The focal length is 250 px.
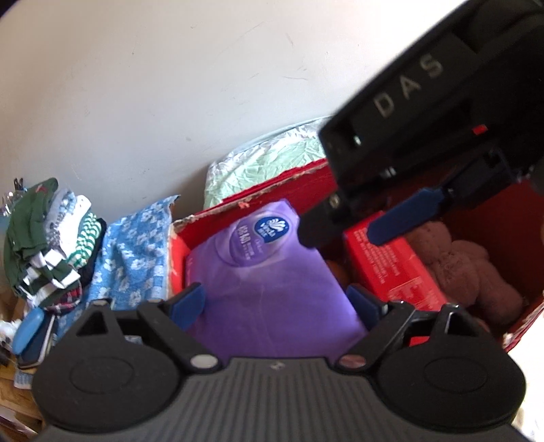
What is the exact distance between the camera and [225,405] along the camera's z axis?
0.045 metres

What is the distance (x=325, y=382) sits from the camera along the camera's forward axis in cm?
5.3

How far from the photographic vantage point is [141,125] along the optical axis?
19.71 inches

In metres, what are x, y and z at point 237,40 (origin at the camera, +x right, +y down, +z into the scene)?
(-0.090, -0.417, 0.449)

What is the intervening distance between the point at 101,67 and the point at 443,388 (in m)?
0.686

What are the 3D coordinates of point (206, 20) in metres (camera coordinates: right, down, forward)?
(-0.157, -0.453, 0.399)

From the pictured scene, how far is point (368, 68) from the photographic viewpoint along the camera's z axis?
1.811ft

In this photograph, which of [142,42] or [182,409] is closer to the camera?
[182,409]

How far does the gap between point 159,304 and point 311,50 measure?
0.626 m

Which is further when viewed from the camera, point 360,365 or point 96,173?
point 96,173

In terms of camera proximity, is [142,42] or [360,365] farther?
[142,42]

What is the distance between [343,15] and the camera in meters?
0.452

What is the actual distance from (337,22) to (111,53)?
0.542 meters

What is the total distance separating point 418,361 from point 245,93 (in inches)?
23.74

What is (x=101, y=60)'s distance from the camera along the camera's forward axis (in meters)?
0.369

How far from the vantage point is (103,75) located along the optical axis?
0.396m

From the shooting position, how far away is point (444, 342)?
0.060 metres

